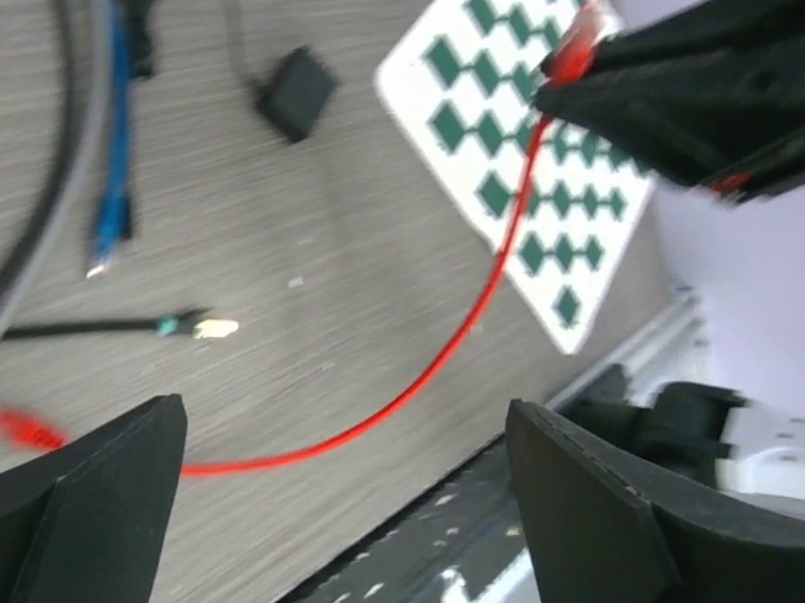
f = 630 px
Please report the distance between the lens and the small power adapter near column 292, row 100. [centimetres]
39.2 cm
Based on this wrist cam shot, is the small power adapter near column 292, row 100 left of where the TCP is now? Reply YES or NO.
YES
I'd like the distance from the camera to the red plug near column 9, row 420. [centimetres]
30.9 cm
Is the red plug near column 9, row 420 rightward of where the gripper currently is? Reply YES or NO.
NO
